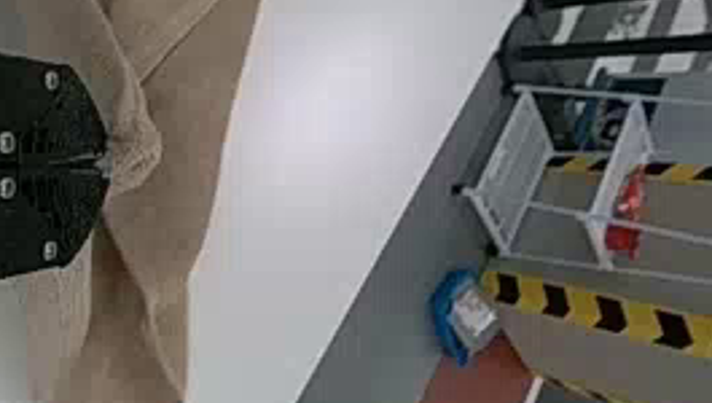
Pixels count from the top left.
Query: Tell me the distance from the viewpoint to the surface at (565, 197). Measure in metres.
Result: roughly 2.472 m
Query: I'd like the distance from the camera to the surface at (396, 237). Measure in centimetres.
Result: roughly 196.0 cm
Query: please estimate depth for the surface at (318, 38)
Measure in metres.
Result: roughly 0.473 m
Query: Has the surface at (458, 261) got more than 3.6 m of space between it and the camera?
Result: no
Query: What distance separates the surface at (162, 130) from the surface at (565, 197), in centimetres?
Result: roughly 232.7 cm
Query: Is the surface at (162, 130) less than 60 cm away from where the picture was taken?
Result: yes
